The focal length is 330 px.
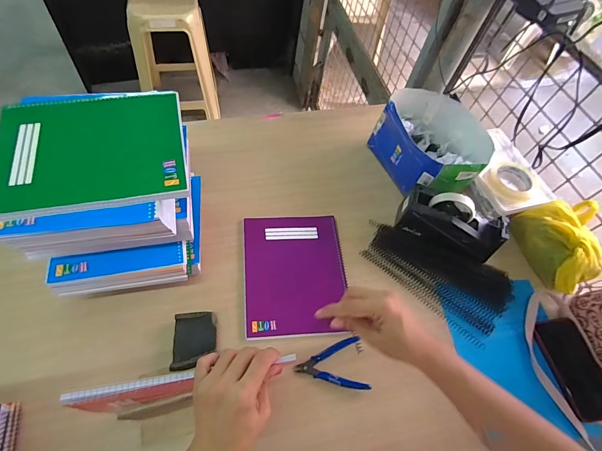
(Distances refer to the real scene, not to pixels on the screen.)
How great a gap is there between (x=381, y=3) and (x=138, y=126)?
1.324 meters

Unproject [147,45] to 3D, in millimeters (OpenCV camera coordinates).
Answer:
(-1124, -1316, 2331)

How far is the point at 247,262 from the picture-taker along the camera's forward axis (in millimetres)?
689

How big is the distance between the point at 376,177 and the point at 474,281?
1.114 ft

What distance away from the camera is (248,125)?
918 millimetres

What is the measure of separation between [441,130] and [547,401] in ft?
2.148

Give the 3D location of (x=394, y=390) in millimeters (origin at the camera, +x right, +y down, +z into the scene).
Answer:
(164, 294, 598)

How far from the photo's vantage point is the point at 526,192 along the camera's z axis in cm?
86.1

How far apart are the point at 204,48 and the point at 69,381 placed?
200.3cm

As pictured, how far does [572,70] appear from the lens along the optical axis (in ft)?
2.495

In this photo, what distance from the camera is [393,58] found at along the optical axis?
1.350m

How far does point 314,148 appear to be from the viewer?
924mm

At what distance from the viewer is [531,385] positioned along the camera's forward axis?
26.09 inches

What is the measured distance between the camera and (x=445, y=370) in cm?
39.0

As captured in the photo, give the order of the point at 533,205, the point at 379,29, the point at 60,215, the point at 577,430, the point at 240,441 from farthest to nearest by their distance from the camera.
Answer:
the point at 379,29 → the point at 533,205 → the point at 577,430 → the point at 60,215 → the point at 240,441

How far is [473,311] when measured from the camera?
70.9 cm

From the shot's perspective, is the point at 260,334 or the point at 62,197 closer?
the point at 62,197

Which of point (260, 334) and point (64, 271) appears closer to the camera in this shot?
point (64, 271)

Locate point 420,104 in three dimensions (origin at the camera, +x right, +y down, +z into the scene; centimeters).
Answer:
(31.8, -32.6, 90.1)

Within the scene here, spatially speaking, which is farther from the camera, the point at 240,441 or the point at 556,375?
the point at 556,375

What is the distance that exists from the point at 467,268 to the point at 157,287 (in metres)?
0.653

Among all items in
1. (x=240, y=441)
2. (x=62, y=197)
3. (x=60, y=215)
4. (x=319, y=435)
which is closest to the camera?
(x=240, y=441)

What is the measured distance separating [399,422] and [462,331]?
22.5 cm
